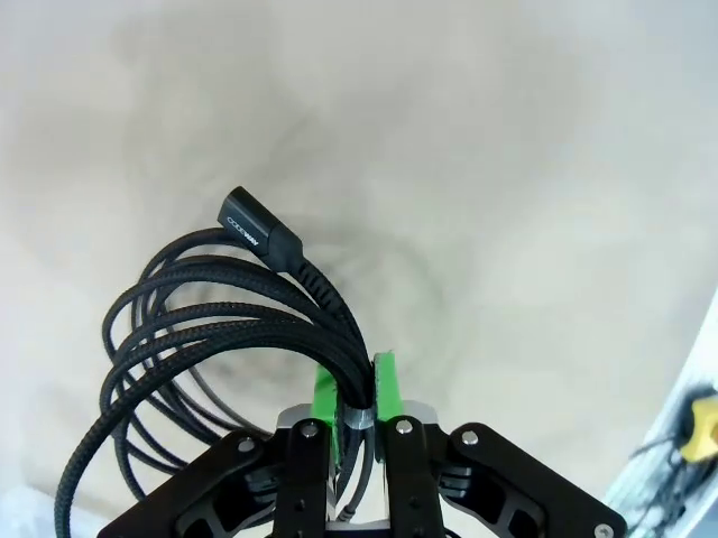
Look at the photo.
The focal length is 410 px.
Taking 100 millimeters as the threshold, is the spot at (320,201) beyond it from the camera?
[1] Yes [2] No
1
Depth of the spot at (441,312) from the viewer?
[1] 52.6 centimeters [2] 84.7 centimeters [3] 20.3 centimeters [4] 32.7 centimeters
3
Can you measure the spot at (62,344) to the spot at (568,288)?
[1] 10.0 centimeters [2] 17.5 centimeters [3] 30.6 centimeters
3
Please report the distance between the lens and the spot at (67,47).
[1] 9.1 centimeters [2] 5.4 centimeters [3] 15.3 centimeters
3
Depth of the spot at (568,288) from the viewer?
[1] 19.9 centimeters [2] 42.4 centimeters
1
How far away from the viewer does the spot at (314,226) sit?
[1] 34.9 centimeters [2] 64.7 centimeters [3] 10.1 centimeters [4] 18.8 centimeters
4
